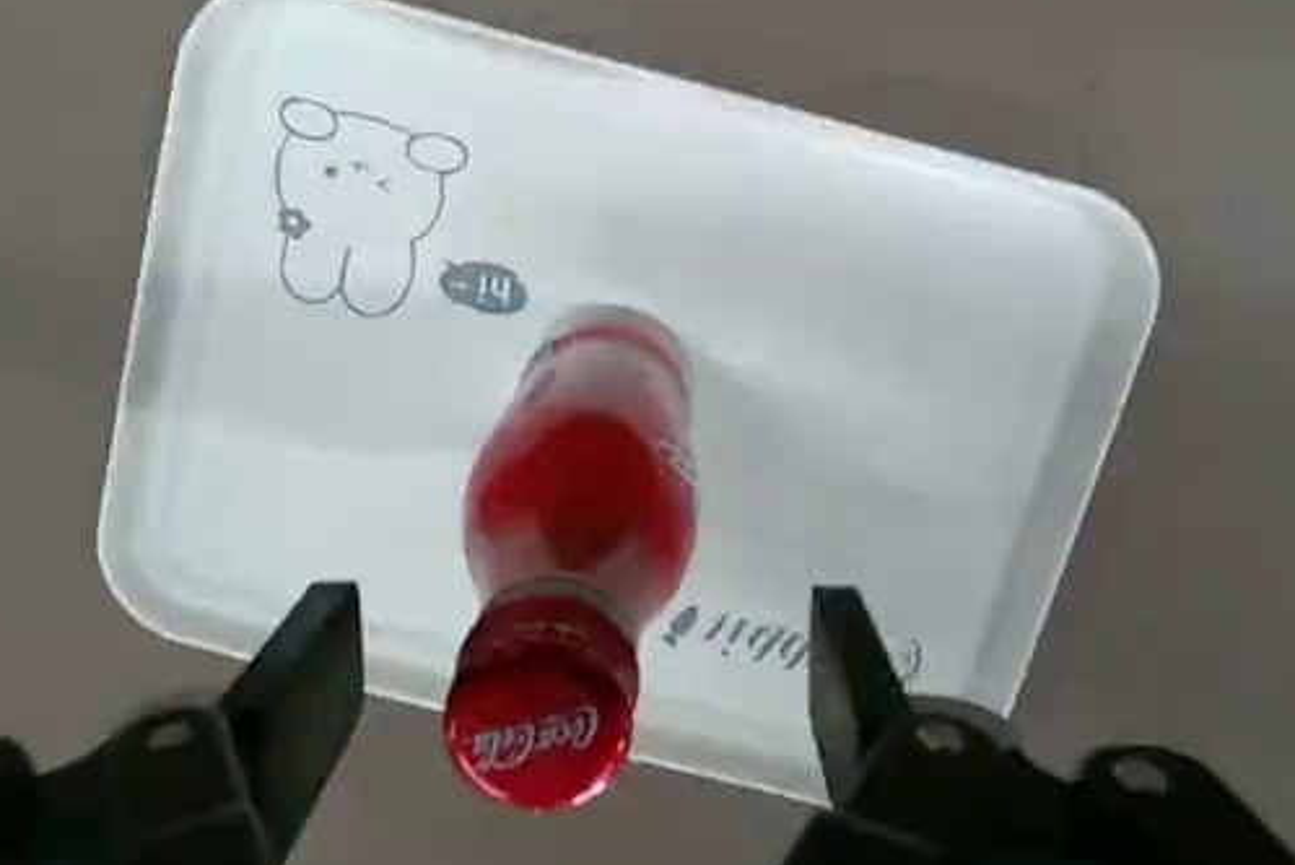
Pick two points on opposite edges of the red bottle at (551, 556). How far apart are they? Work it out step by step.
Actual size ≈ 4.2 cm
Edges: (465, 548), (682, 569)
Apparent size = √((682 - 465)² + (569 - 548)²) = 218 px
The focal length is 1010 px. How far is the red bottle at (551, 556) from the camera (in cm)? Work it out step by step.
Distance from the camera = focal length × actual size / apparent size = 1010 × 4.2 / 218 = 19.5 cm
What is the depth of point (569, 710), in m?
0.141
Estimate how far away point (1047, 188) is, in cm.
31.0
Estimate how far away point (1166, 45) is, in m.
0.306
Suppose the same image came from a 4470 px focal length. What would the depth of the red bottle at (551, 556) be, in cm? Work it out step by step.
Distance from the camera = focal length × actual size / apparent size = 4470 × 4.2 / 218 = 86.1 cm
